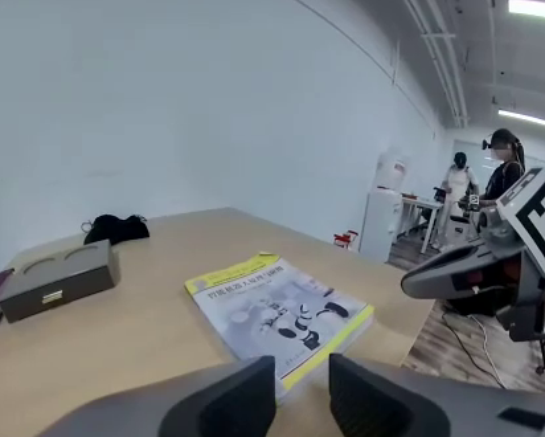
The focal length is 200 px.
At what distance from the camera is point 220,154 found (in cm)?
99.4

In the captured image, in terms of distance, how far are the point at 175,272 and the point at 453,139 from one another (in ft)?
20.201

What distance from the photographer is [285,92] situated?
113.8 cm

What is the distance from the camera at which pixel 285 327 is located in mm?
219

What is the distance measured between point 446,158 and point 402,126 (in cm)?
341.9

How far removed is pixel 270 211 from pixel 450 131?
18.160ft

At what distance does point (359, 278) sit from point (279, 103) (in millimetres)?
1115

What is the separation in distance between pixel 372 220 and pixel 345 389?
219.2 cm

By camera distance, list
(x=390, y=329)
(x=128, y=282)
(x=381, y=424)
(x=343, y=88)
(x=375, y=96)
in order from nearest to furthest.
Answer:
(x=381, y=424) → (x=390, y=329) → (x=128, y=282) → (x=343, y=88) → (x=375, y=96)

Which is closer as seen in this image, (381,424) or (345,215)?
(381,424)

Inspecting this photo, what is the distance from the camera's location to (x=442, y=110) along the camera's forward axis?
3.407 metres

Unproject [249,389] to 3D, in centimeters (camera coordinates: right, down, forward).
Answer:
(-1.2, 7.3, 6.7)

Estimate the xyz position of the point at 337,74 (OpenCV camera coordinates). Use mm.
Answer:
(459, -1119, 1371)

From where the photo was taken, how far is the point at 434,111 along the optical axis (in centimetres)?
304.6

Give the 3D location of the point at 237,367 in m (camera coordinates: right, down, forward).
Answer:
(-0.019, 0.071, 0.080)

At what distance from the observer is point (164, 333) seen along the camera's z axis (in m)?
0.220

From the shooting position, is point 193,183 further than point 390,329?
Yes

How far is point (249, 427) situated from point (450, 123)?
246.92 inches

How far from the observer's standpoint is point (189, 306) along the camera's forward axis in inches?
10.97

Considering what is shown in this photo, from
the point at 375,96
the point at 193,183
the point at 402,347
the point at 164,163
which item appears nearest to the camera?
the point at 402,347

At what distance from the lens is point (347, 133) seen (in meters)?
1.575

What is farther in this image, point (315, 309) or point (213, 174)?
point (213, 174)

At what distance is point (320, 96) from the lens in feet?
4.310
